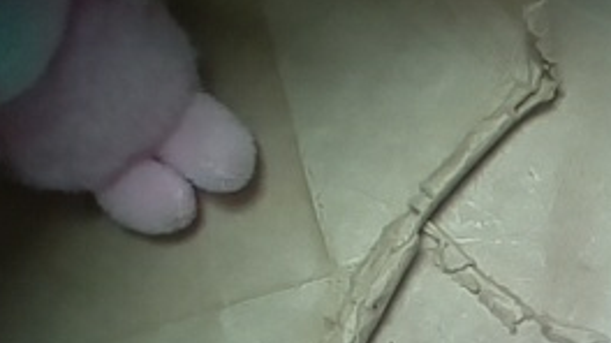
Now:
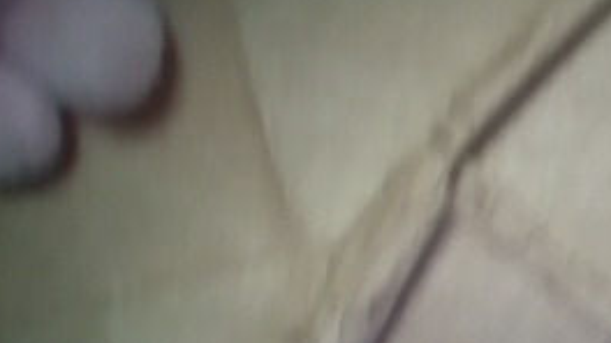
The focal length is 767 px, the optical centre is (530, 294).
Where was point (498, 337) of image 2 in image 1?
[448, 323]
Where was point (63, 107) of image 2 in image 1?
[198, 192]
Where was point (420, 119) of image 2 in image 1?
[403, 197]
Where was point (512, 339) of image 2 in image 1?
[457, 324]
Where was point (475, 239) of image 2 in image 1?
[434, 266]
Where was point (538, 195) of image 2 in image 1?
[471, 240]
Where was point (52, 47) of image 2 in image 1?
[194, 159]
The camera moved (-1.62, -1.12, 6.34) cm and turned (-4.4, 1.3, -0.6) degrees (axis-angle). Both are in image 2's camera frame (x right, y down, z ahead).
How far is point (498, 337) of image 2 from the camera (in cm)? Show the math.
Match in image 1: (448, 323)
Lens distortion: small
With the camera's turn undone = (448, 323) rotated by (4.4, -1.3, 0.6) degrees = (430, 263)
Shift in y = 263 − 337 = -74 px
Pixels from centre = 263 − 294 = -31 px
Depth = (focal length × move down − pixels from centre × move ahead) / shift = (767 × (-1.12) − (-31) × 6.34) / (-74) = (-859.04 − (-196.54)) / (-74) = -662.5 / (-74) = 9.0 cm
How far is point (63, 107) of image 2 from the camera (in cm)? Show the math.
Match in image 1: (198, 192)
Lens distortion: too large to triangulate
Depth by eye ≈ 8.9 cm
